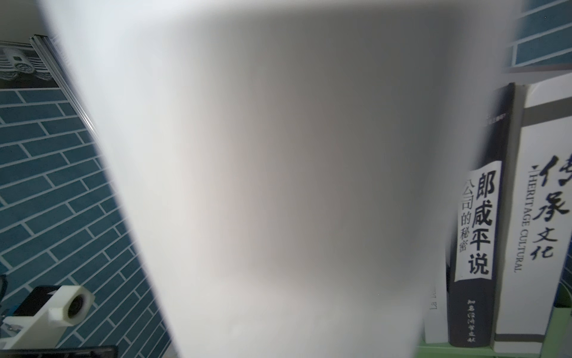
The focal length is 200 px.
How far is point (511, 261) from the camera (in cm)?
18.1
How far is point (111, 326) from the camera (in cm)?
61.6
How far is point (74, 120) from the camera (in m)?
0.63
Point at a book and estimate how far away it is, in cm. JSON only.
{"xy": [473, 269], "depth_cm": 20.3}
